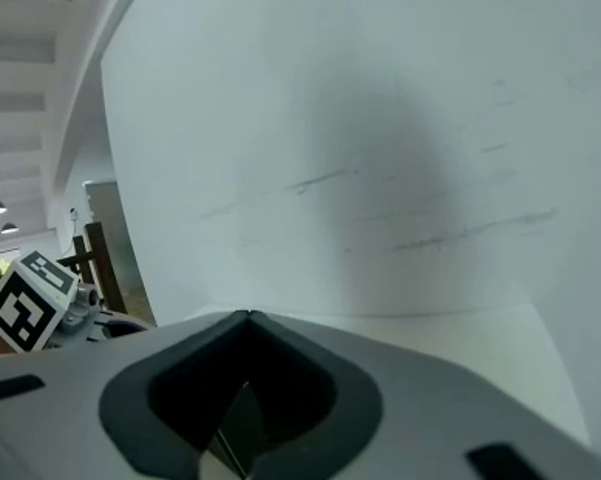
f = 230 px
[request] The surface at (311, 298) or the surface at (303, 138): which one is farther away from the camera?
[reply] The surface at (311, 298).
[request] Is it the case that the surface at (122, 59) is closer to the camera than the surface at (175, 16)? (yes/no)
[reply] No.
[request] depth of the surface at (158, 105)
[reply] 59.6 centimeters.
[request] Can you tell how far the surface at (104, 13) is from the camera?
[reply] 54.2 centimeters.
